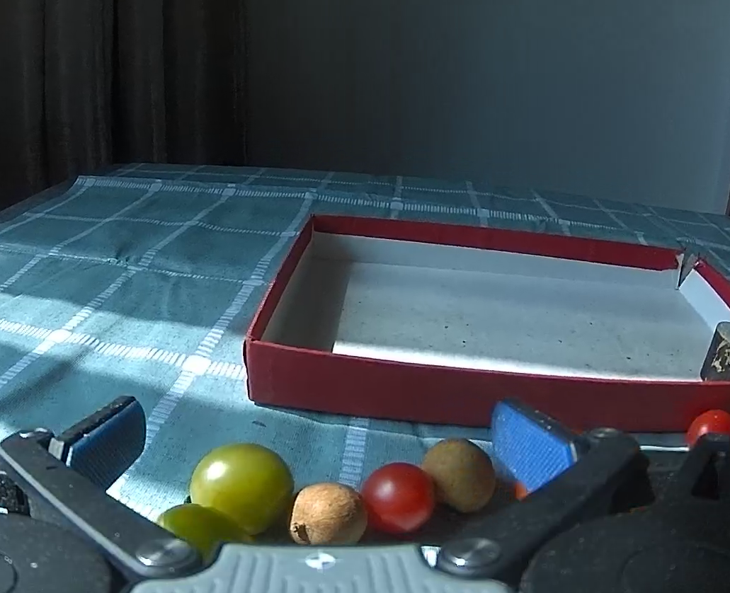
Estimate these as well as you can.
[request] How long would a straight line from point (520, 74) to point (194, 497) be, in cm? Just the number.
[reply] 114.3
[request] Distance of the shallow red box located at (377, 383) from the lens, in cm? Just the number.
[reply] 22.4
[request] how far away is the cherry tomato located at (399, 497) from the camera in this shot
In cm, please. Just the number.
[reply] 17.0
